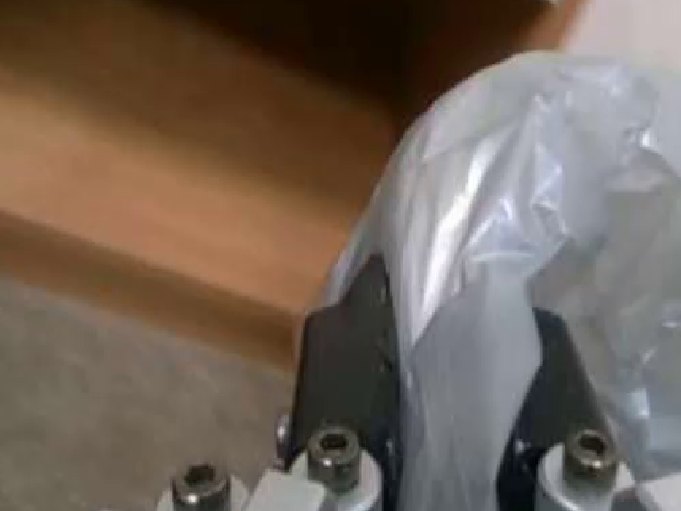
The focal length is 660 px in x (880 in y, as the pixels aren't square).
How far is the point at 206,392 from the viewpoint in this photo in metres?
0.467

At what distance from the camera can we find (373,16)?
0.642 m

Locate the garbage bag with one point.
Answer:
[587, 215]

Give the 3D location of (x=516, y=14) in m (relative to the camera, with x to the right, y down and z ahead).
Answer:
(0.090, -0.091, 0.335)

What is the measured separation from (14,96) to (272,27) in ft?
0.706

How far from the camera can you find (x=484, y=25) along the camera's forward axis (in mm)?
389

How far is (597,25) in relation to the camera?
0.641 meters

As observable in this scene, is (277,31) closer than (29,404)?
No

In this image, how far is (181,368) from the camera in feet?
1.540

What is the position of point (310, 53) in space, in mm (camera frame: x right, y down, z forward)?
(-25, -131, 581)

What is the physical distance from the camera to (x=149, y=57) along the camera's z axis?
1.694ft

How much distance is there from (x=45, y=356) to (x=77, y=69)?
156mm

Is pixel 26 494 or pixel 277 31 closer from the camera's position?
pixel 26 494

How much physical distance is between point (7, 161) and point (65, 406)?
0.403 feet

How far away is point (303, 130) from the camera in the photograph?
0.534 meters

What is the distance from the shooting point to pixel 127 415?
0.442 m

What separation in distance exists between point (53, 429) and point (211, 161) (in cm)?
17.3
